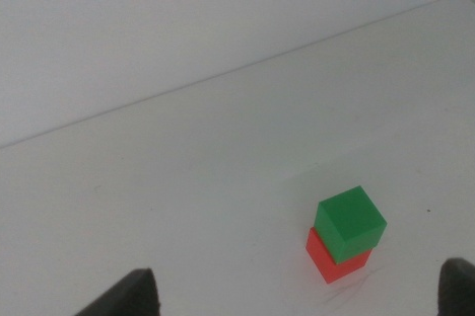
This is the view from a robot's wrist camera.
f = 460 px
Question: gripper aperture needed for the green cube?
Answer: I'd estimate 0.065 m.

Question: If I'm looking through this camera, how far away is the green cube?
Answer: 0.437 m or so.

